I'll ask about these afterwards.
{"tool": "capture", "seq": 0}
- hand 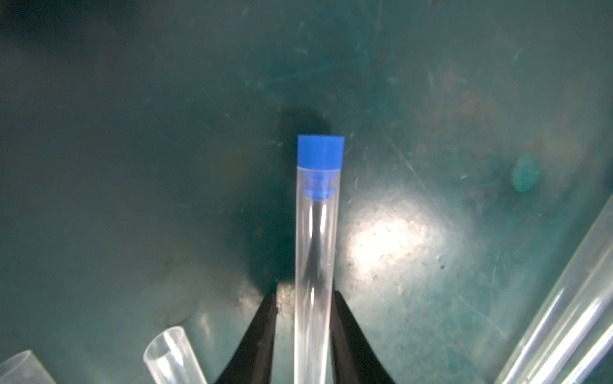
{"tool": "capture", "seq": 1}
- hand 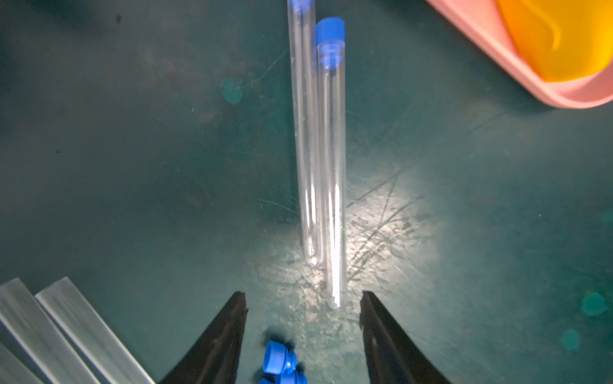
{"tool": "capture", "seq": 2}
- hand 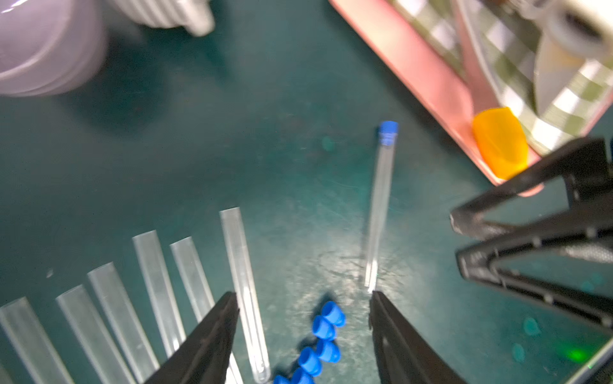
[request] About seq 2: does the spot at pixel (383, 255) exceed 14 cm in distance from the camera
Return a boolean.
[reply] true
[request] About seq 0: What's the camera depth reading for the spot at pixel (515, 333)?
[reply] about 10.2 cm
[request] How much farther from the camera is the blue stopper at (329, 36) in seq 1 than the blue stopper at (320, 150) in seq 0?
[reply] 4.4 cm
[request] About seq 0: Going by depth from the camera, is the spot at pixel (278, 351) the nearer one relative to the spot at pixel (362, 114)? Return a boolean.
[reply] false
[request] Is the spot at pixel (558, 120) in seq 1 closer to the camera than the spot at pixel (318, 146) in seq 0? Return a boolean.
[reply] false
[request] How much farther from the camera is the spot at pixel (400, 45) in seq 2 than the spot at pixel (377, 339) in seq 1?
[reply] 14.4 cm
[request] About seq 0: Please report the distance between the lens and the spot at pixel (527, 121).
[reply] about 7.8 cm
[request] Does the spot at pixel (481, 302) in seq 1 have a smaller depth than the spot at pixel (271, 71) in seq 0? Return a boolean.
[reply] false
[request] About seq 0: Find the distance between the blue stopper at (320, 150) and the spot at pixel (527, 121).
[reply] about 7.7 cm
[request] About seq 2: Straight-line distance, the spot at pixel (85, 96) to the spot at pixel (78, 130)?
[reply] about 2.9 cm
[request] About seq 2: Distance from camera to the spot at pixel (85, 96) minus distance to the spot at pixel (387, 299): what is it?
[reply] about 11.0 cm
